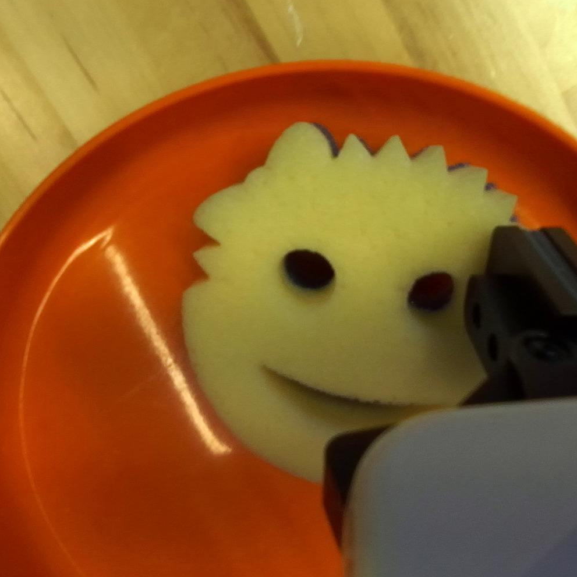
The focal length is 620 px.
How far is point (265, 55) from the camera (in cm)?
19.8
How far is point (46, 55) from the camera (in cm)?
20.0
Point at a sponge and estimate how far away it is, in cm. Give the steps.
Location: (279, 333)
Edge pixels: (303, 476), (368, 149)
Span in the image = sqrt((368 - 303)**2 + (476 - 149)**2) = 333 px
Actual span ~ 9.9 cm
Distance from the camera = focal length * actual span / span in the image = 620 * 9.9 / 333 = 18.4 cm
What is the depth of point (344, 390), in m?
0.178
